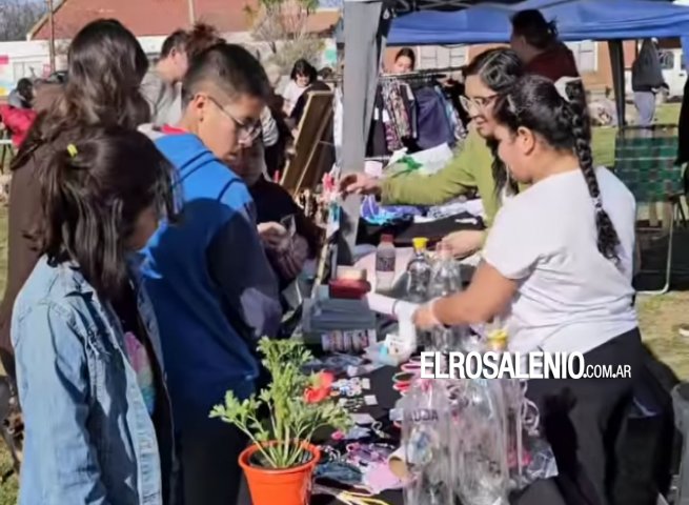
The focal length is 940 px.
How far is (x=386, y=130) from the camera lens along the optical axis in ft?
30.7

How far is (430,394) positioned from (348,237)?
277 centimetres

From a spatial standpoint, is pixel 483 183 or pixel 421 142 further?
pixel 421 142

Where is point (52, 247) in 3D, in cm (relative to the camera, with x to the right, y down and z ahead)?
(-46, -1, 146)

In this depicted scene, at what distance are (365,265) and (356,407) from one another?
1297 mm

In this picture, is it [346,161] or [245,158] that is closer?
[245,158]

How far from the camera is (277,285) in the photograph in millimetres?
2086

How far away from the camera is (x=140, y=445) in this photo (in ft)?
5.08

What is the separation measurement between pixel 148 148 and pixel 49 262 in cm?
25

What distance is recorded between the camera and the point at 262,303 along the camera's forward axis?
6.31ft

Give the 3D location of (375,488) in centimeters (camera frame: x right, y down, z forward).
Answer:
(6, 47, 186)

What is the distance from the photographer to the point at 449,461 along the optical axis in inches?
66.7

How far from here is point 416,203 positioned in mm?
3846

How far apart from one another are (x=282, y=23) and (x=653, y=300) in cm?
2797

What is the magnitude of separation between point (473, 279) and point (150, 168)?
805mm

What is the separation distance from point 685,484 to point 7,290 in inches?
67.4

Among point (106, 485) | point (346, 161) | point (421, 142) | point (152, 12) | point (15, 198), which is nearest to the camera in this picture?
point (106, 485)

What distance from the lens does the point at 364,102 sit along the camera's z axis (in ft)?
16.6

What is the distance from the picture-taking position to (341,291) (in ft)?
9.72

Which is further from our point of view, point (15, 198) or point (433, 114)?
point (433, 114)

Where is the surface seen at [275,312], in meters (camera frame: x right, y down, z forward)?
(-0.15, 0.13, 1.96)

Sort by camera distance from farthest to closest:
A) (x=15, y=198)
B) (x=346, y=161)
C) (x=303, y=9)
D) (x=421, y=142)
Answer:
(x=303, y=9) > (x=421, y=142) > (x=346, y=161) > (x=15, y=198)

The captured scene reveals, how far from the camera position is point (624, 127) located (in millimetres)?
6152
